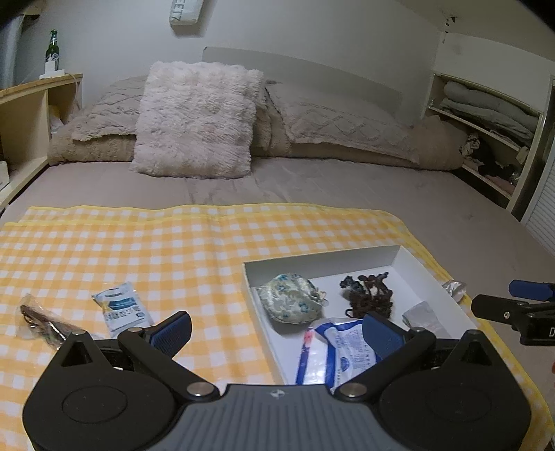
what is distance of the point at (455, 96) to the camera
A: 1089 mm
B: 2127 mm
-> A
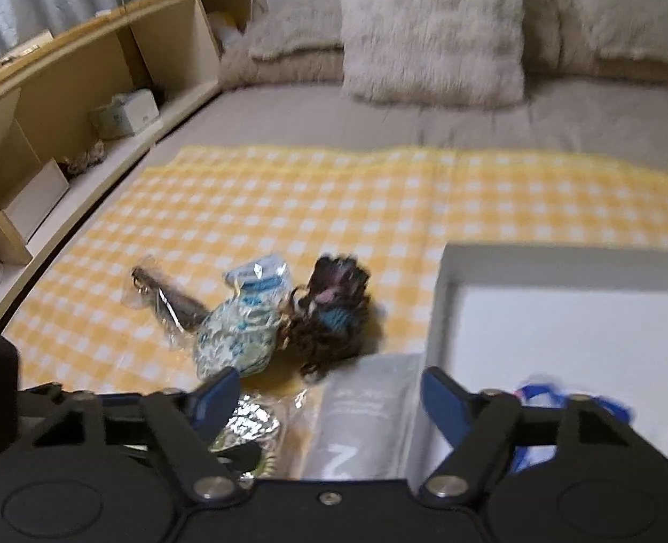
what is distance of the point at (111, 201) to the camera
A: 620 mm
B: 1276 mm
-> A
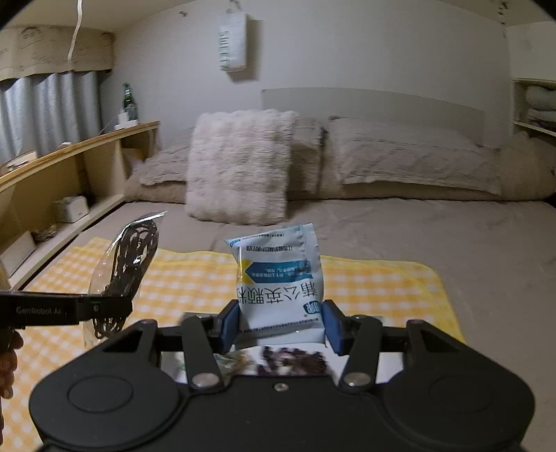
what is distance of the point at (382, 271) to the camera
A: 518 mm
B: 1646 mm
C: 762 mm
D: 1120 mm
-> A
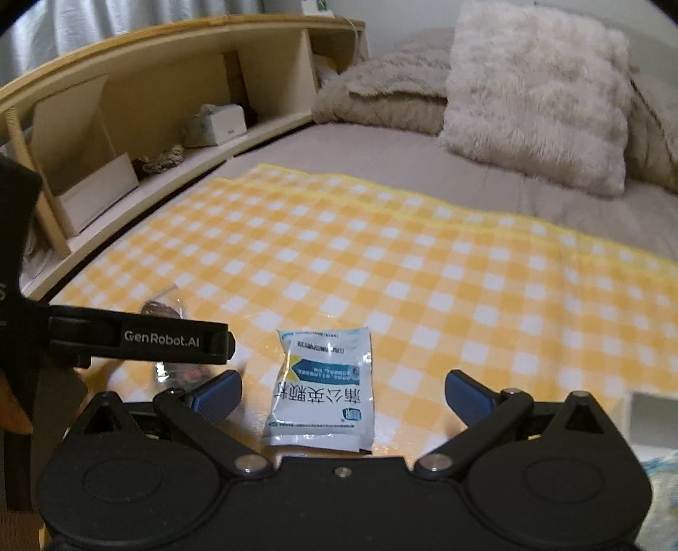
what is distance of the point at (197, 416) to the camera
A: 39 mm
B: 70 mm
-> B
